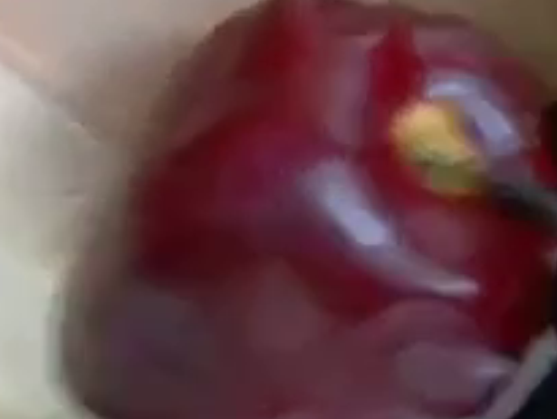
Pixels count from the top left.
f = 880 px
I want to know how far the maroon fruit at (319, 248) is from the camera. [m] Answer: 0.112
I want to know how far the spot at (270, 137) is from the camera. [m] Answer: 0.111
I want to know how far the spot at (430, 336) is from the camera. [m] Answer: 0.115
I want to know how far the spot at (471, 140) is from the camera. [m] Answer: 0.119
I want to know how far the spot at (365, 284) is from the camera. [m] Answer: 0.113
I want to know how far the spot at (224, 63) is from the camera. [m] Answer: 0.123
